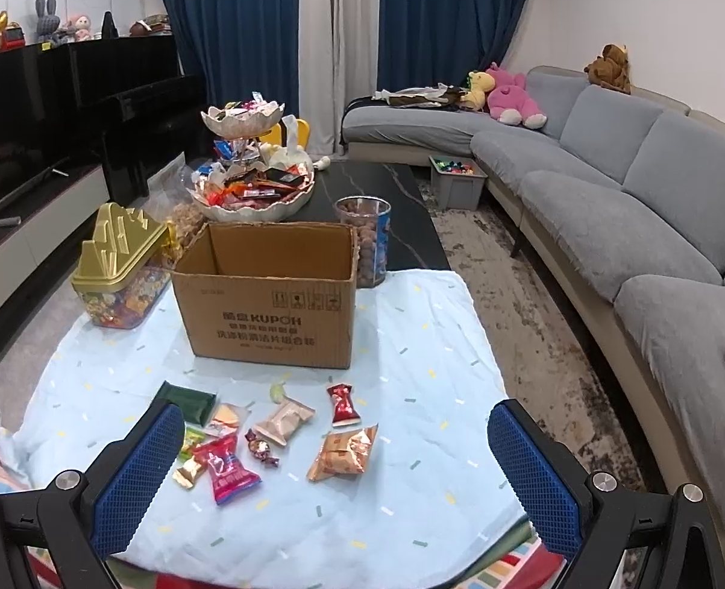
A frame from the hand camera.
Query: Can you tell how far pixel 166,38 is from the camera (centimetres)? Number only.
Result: 205.1
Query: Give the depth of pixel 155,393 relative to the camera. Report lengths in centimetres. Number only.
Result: 44.9
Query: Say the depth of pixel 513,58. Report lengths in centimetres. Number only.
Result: 239.4
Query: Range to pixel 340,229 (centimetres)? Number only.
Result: 54.0
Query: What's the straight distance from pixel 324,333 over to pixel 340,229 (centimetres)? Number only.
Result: 16.2
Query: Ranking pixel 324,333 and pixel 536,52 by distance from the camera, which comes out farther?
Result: pixel 536,52
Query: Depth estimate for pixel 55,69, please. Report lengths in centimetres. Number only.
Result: 114.6
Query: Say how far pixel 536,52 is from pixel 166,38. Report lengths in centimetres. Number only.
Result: 293.2
